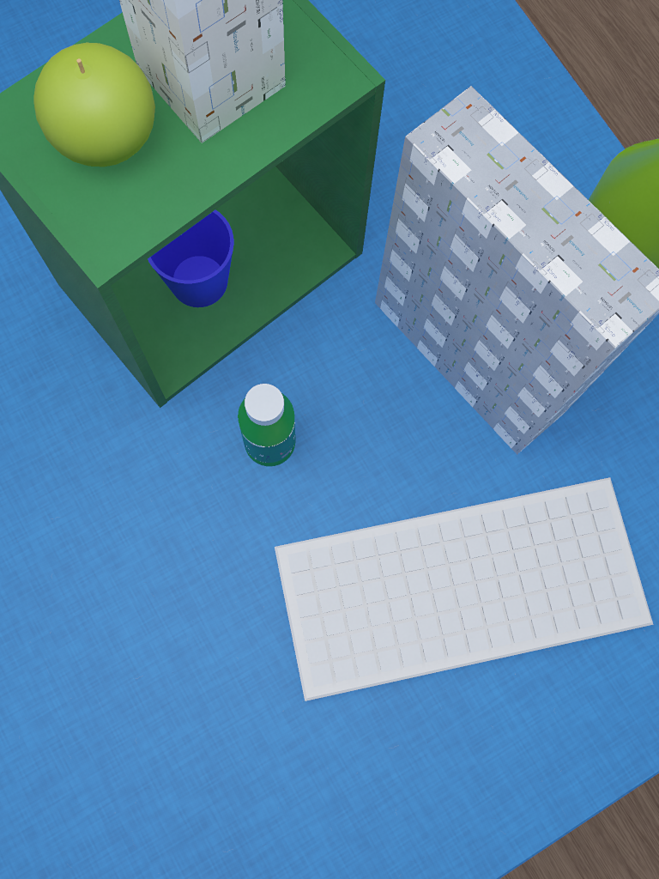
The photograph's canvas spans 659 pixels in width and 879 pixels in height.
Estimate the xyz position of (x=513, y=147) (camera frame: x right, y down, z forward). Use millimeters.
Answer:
(120, -190, 606)

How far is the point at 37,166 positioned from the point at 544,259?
0.33 meters

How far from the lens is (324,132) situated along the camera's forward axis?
74.9 centimetres

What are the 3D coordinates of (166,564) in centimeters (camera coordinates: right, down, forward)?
(-14.1, 10.8, 80.5)

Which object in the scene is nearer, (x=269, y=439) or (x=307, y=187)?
(x=269, y=439)

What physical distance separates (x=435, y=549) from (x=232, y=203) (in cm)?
37.6

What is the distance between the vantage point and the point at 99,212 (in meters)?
0.60

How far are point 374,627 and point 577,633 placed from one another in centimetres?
17.1

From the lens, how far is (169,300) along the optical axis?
2.816 feet

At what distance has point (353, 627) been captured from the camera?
0.78m

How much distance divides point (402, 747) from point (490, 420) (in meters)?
0.29

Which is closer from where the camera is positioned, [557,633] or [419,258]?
[419,258]

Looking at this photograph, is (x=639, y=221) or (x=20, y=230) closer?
(x=639, y=221)

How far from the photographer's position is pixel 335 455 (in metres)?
0.83

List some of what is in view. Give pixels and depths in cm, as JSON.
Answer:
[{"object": "bottle", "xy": [267, 425], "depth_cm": 72.8}, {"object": "box", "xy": [507, 271], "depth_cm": 61.9}]

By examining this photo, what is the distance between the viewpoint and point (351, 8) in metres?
0.95

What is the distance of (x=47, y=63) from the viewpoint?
0.56 meters

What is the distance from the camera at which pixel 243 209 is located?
2.900ft
